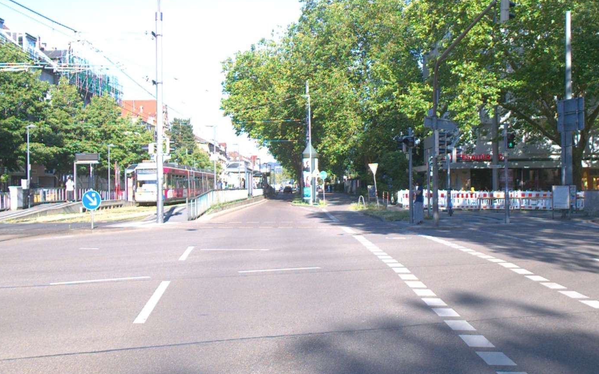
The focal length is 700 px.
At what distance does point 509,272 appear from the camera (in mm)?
11330

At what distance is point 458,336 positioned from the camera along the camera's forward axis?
6.92m

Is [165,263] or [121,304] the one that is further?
[165,263]

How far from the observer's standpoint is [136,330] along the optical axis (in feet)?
23.0

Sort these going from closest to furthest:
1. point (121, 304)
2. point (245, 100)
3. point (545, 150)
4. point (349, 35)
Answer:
point (121, 304), point (545, 150), point (349, 35), point (245, 100)

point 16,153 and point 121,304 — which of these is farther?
point 16,153

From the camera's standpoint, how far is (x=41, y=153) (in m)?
62.7

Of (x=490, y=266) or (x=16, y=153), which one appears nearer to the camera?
(x=490, y=266)

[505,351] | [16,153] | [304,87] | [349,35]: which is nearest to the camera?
[505,351]

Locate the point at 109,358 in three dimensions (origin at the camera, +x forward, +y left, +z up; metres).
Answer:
(5.95, 1.61, -1.39)

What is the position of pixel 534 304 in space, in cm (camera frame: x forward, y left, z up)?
(868, -288, -138)

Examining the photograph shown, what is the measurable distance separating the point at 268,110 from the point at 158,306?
225ft

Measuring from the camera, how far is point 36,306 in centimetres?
830

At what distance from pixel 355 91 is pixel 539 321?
58946 millimetres

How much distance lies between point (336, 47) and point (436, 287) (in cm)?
5653

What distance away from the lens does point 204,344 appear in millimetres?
6423

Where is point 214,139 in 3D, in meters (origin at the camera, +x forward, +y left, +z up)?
(40.24, 4.88, 2.61)

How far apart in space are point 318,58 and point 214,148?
93.0ft

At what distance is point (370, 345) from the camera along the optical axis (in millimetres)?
6447

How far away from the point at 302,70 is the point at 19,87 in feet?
85.5

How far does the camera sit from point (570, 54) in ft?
112

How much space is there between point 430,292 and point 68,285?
504cm

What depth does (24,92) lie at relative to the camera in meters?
59.8
